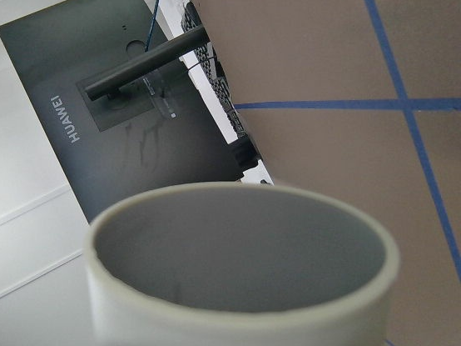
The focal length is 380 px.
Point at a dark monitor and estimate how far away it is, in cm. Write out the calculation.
Position in the image: (120, 125)
Edge pixels: (48, 136), (187, 70)
Size in pixels = √((187 − 48)² + (136 − 70)²) = 154 px
Real size ≈ 31.6 cm
Depth = focal length × real size / size in pixels = 380 × 31.6 / 154 = 78.0 cm
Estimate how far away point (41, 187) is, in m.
2.478
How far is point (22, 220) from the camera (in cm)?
247.1
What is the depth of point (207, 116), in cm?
80.0
